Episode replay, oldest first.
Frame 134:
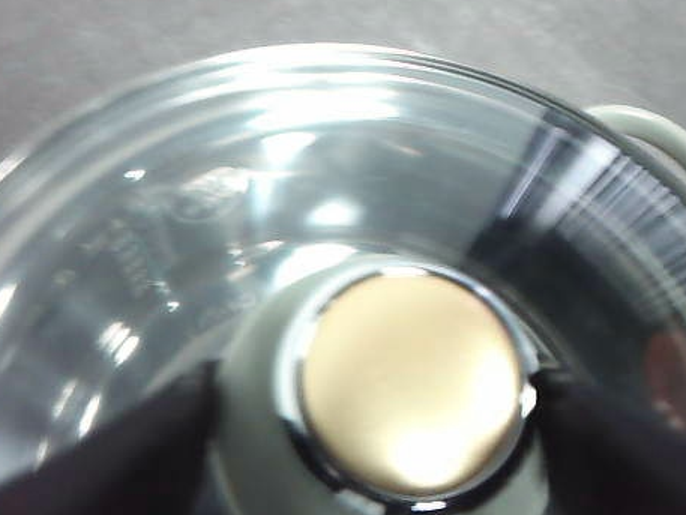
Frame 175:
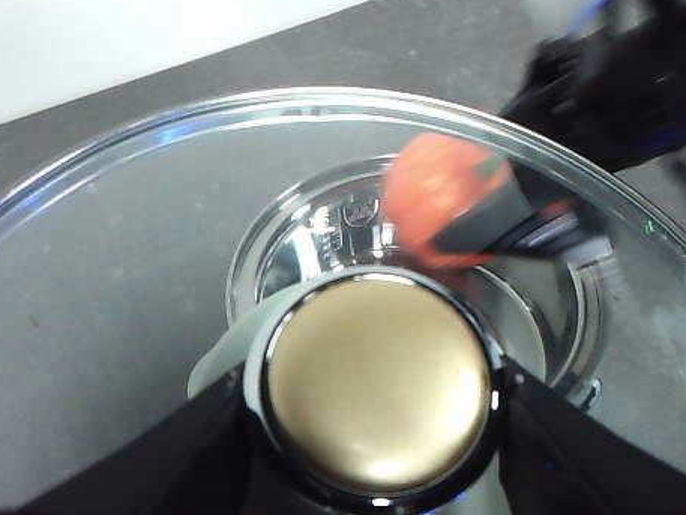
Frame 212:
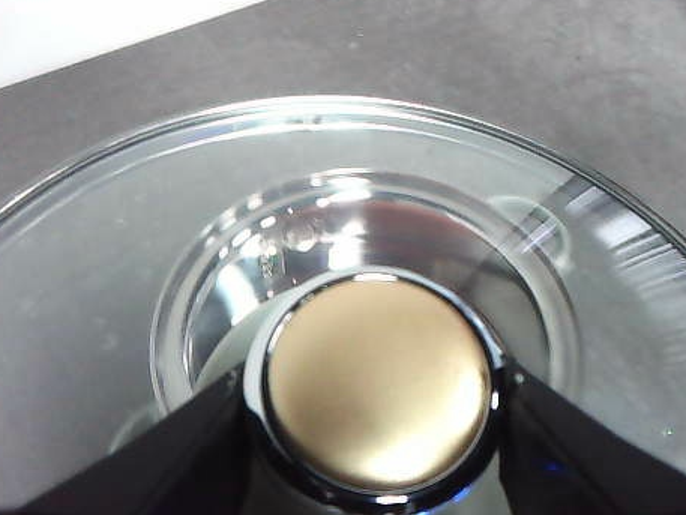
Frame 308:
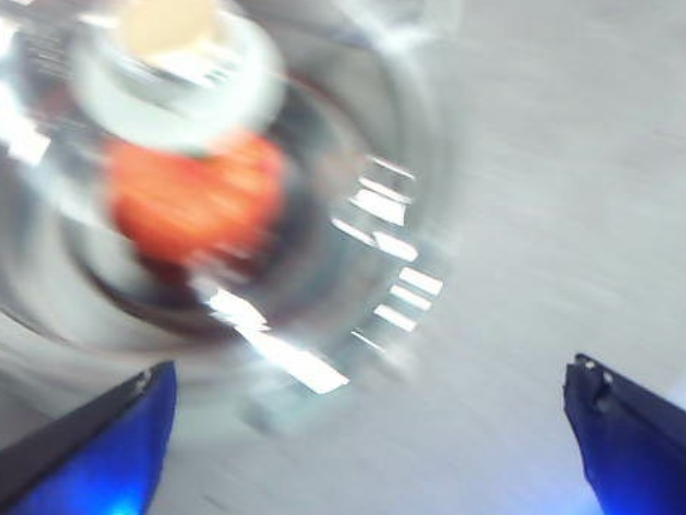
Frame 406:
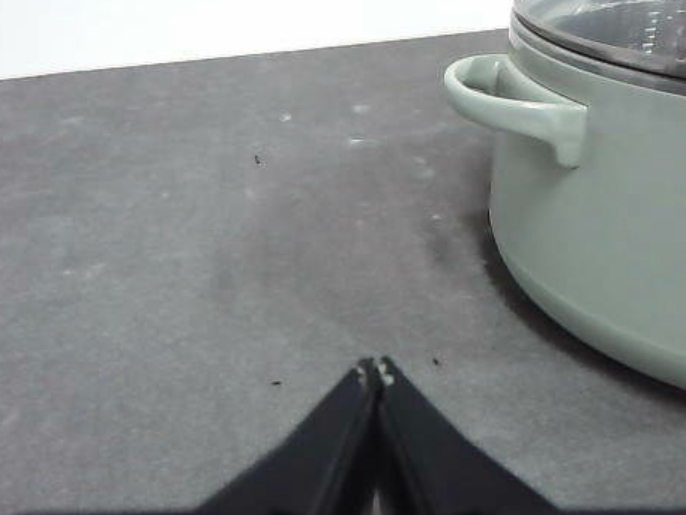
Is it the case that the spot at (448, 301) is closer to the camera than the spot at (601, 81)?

no

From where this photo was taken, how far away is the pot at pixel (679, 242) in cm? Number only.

23.3

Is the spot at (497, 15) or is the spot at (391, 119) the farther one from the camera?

spot at (497, 15)

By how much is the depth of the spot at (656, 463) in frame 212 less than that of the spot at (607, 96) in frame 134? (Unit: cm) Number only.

31.6

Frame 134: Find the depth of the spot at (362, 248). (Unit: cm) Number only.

25.1

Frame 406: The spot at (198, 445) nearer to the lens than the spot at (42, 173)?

yes

